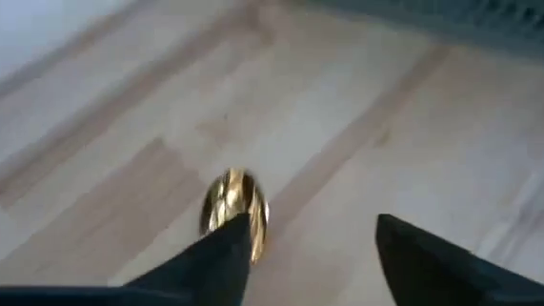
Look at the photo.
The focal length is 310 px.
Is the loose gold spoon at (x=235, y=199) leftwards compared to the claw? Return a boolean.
True
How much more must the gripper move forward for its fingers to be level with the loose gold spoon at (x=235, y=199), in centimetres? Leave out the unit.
6.1
